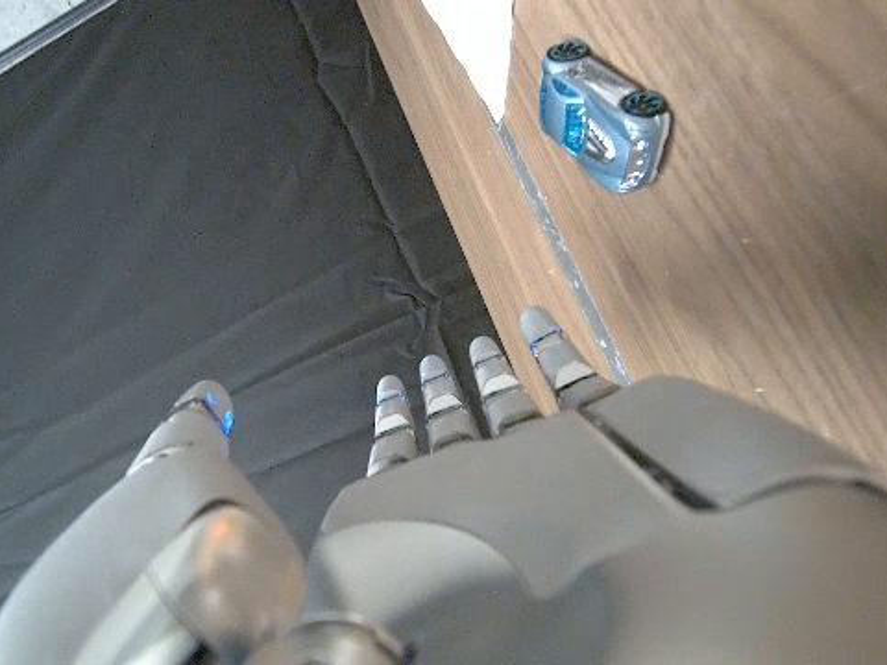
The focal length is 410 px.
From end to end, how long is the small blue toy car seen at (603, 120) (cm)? roughly 6.4 cm
